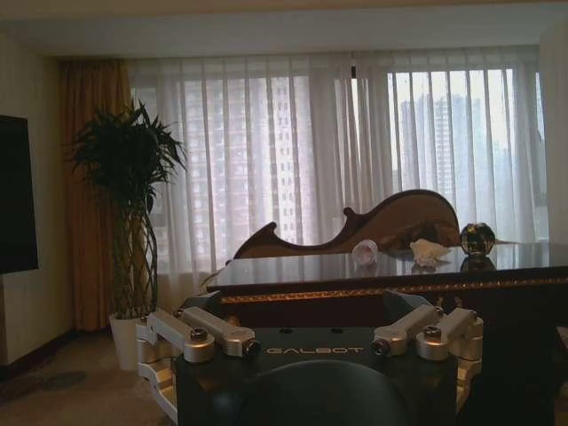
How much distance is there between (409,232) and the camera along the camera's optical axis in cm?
229.0

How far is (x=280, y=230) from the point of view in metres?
3.083

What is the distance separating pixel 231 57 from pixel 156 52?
627 millimetres

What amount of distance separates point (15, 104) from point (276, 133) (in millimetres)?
1908

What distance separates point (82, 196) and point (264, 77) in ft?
6.043

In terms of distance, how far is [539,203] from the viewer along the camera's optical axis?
3196 millimetres

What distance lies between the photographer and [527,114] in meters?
3.187

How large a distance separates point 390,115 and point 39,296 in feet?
10.529

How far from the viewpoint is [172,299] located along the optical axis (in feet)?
10.142

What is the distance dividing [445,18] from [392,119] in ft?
3.049

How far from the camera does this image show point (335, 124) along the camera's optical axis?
311.8 centimetres

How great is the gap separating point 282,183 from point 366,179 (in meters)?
0.752

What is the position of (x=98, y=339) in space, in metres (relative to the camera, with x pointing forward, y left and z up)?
(2.858, 1.529, -1.006)

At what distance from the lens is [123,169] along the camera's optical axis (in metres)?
2.236

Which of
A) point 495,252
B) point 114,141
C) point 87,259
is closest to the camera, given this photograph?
point 495,252

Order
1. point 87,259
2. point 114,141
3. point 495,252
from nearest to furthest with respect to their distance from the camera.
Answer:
point 495,252 → point 114,141 → point 87,259

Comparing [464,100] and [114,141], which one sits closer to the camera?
[114,141]

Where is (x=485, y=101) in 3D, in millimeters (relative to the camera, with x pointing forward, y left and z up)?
(3171, -1827, 1057)

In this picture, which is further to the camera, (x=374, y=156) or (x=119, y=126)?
(x=374, y=156)

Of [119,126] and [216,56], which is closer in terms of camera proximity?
[119,126]

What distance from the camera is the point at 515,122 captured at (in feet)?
10.444

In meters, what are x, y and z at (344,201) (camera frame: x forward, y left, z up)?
(3.115, -0.531, 0.145)

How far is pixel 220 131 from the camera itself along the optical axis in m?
3.075
